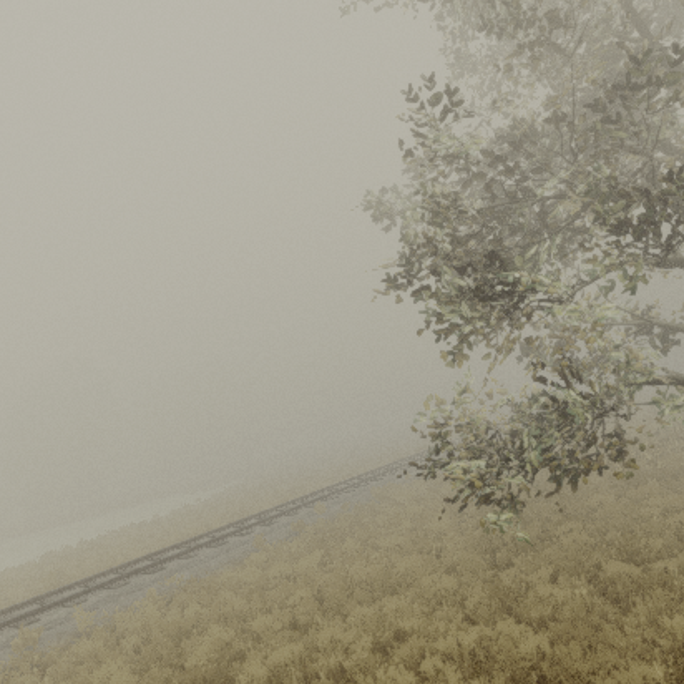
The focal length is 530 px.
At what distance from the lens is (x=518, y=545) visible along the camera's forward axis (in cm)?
1088

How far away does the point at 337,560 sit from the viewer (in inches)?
498

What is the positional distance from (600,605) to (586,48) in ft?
35.7

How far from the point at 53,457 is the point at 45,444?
10.7ft

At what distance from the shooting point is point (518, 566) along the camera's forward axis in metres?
10.0

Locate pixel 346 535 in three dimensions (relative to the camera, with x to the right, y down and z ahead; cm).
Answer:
(10, 588, 1538)

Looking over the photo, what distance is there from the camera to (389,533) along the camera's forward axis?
15043 millimetres

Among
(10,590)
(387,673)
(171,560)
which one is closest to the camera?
(387,673)

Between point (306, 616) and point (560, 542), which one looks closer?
point (306, 616)

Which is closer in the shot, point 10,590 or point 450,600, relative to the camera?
point 450,600

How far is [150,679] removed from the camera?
742 centimetres

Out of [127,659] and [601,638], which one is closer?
[601,638]

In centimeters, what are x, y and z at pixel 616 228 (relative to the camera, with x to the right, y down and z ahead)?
(372, -147, 777)

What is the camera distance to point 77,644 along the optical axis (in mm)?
10551

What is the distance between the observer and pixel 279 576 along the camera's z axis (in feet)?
40.9

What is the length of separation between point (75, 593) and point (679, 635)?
1333cm

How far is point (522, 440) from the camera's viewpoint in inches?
369

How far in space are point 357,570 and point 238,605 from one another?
2729mm

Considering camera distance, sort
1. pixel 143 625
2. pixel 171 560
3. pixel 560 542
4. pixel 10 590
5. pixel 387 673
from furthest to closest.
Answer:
pixel 10 590, pixel 171 560, pixel 560 542, pixel 143 625, pixel 387 673
